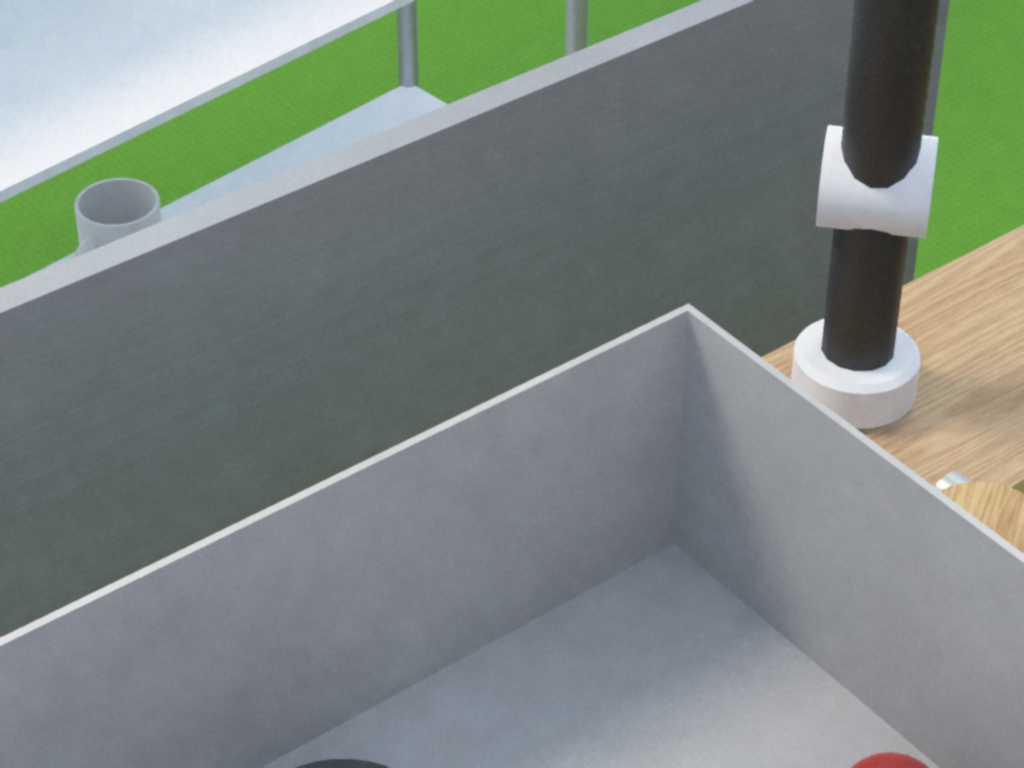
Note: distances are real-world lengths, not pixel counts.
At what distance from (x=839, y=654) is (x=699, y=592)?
0.10 m

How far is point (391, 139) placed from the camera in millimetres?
1507

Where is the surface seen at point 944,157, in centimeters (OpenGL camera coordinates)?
(51.2, 26.8, -300.4)

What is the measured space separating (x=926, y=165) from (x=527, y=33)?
6.036 ft

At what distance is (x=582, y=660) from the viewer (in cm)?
136.4

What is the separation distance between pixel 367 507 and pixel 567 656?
0.18 m

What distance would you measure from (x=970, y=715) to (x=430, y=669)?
0.938 ft

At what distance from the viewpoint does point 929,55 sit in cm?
134.9

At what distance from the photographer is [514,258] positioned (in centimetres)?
161.7

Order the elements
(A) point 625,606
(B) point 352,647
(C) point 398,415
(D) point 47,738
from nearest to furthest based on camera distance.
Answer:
1. (D) point 47,738
2. (B) point 352,647
3. (A) point 625,606
4. (C) point 398,415

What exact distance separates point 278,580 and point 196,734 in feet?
0.30

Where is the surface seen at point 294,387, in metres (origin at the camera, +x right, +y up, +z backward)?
(-0.133, -0.002, -1.552)

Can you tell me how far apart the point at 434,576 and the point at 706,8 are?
1.605ft

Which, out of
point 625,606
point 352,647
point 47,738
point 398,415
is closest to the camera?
point 47,738

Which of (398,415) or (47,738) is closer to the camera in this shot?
(47,738)

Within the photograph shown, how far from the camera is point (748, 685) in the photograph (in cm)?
135.0

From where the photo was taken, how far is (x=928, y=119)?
1819 millimetres

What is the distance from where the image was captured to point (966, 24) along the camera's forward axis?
10.616 ft

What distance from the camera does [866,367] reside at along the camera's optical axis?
4.941 ft

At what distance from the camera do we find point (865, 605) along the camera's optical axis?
1303 mm

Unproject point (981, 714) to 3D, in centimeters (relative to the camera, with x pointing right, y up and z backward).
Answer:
(23.3, -16.4, -125.7)

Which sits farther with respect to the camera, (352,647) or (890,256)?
(890,256)

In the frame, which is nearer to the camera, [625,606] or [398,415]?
[625,606]
